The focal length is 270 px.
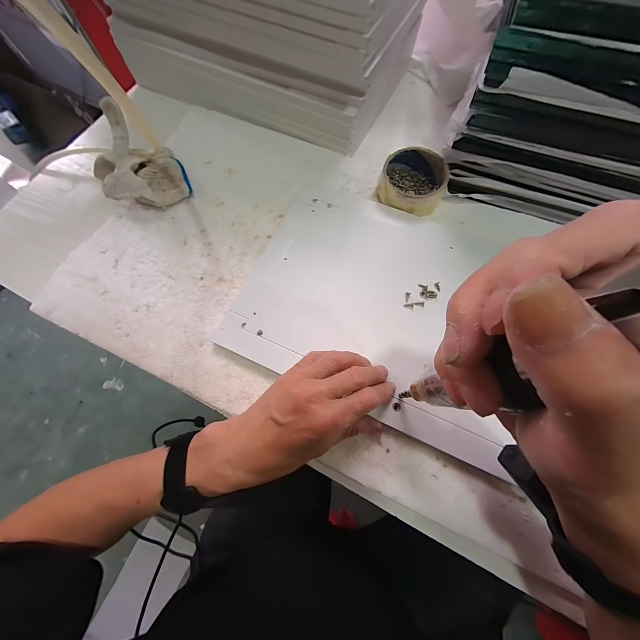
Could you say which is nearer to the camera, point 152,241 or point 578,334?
point 578,334

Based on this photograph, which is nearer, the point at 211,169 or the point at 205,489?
the point at 205,489

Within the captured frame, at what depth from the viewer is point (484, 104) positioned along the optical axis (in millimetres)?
280

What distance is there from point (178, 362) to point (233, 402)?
82 millimetres

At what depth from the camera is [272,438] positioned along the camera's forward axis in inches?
8.90

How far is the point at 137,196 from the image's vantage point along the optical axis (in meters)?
0.354

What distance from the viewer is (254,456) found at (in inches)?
9.02

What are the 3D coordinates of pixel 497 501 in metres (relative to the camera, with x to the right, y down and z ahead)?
(0.170, 0.174, 0.261)

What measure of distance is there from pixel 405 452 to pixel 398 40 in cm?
53.1

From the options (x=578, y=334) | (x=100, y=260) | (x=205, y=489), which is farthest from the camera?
(x=100, y=260)

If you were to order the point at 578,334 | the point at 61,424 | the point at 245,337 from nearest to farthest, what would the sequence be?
the point at 578,334
the point at 245,337
the point at 61,424

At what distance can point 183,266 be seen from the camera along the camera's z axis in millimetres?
355

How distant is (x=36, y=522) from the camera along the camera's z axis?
9.32 inches

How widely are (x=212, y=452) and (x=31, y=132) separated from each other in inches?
96.09

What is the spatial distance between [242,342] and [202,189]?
0.248 metres

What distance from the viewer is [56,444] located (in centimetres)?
112.5

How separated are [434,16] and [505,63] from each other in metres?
0.331

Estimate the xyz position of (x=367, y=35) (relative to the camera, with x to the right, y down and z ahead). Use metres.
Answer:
(0.051, -0.310, 0.296)

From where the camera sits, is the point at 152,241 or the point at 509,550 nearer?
the point at 509,550

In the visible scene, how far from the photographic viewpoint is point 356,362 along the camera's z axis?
0.863 feet

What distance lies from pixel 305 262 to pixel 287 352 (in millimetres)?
116

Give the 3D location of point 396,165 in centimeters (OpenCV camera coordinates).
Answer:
(10.9, -21.9, 38.5)

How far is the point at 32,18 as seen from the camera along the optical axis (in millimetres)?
1168
